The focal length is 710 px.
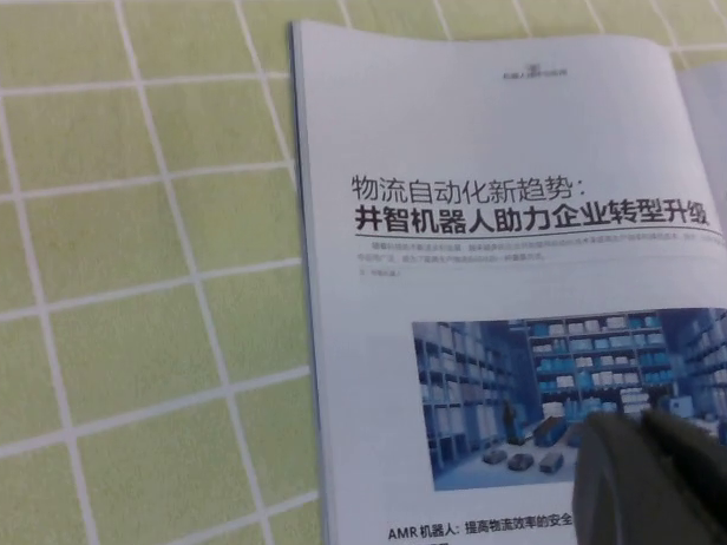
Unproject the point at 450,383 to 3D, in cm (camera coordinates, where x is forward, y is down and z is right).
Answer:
(29.7, 4.7, 3.6)

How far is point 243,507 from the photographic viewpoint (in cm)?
24.9

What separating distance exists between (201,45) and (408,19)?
4.52 inches

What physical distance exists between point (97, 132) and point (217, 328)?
9.6cm

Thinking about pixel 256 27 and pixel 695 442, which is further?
pixel 256 27

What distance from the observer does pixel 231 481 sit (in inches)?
9.89

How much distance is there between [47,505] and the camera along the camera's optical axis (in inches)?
9.00

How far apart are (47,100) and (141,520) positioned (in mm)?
170

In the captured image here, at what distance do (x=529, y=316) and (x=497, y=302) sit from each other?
1.6cm

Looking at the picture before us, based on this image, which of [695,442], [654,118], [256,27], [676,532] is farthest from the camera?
[654,118]

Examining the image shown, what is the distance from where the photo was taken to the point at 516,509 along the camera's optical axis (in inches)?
11.11

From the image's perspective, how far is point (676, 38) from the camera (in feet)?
1.480

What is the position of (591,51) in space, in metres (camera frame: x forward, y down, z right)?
(0.419, -0.128, 0.132)

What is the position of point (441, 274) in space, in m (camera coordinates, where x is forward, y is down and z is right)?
(0.319, 0.001, 0.035)

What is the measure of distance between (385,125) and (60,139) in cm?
14.5

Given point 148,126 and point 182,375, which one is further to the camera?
point 148,126

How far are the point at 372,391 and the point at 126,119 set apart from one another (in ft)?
0.497

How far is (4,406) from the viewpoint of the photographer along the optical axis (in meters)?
0.237

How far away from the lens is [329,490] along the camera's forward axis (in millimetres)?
262

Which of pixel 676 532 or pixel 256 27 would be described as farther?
pixel 256 27

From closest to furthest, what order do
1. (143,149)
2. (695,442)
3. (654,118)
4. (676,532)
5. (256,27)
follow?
(676,532) → (695,442) → (143,149) → (256,27) → (654,118)

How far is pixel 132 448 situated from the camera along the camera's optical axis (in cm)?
24.5

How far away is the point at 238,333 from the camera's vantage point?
0.276 metres
